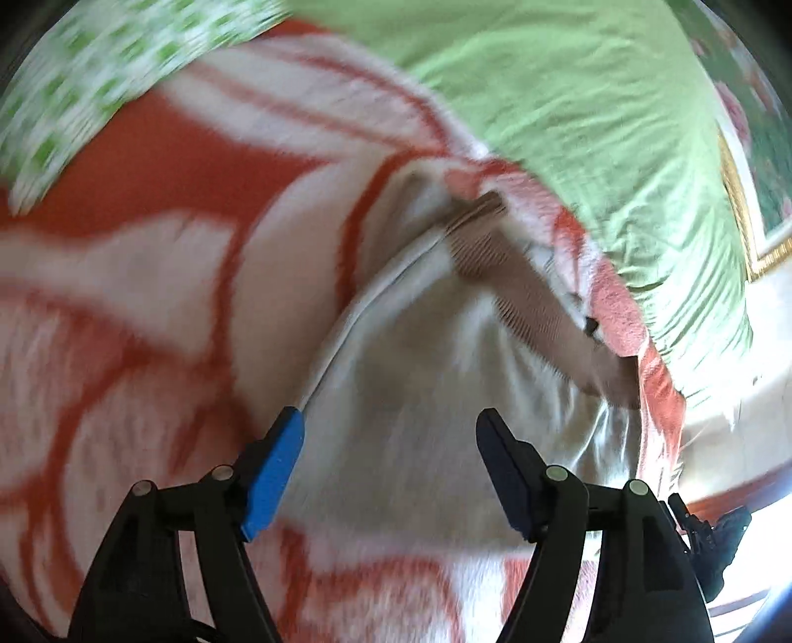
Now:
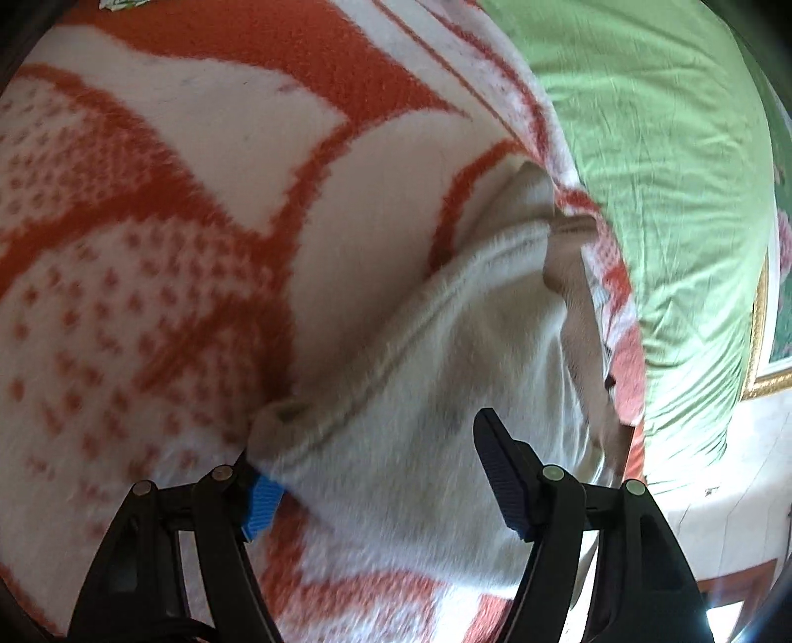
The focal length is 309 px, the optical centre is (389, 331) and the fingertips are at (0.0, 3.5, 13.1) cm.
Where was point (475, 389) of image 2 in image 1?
[390, 411]
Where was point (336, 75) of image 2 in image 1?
[217, 188]
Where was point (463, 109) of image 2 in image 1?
[336, 154]
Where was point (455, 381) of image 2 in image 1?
[367, 412]
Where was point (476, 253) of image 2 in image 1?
[361, 297]
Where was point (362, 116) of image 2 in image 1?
[248, 218]
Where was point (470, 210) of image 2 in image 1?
[365, 251]
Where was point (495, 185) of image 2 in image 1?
[385, 213]
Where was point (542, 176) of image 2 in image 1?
[424, 183]
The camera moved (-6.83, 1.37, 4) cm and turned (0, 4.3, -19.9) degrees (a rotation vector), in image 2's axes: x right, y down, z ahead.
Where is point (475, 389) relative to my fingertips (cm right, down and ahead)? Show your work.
Same point in image 1: (390, 411)
Lens distortion: small
Corrected for the turn = (390, 411) rotated by (0, -4.3, 19.9) degrees = (340, 403)
Shift in x = 340 - 475 = -135 px
Pixels from centre = 340 - 389 = -49 px
Depth = (focal length * move right - pixels from centre * move ahead) / shift = (309 * (-6.83) - (-49) * 4) / (-135) = (-2110.47 - (-196)) / (-135) = -1914.47 / (-135) = 14.2 cm
Right of the camera ~ 4.1 cm
Down from the camera ~ 2.7 cm
Offset = (right, down, depth) - fingertips = (4.1, 2.7, 14.2) - (0.0, 3.5, 13.1) = (4.1, -0.8, 1.1) cm
Between the fingers? maybe
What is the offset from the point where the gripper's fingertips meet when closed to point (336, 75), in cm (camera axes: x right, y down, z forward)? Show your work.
Same point in image 1: (217, 188)
Lens distortion: too large to triangulate
Estimated depth ~ 13.9 cm
Right of the camera ~ -3.2 cm
Down from the camera ~ -15.8 cm
Offset = (right, down, depth) - fingertips = (-3.2, -15.8, 13.9) - (0.0, 3.5, 13.1) = (-3.2, -19.3, 0.8) cm
Between the fingers? no
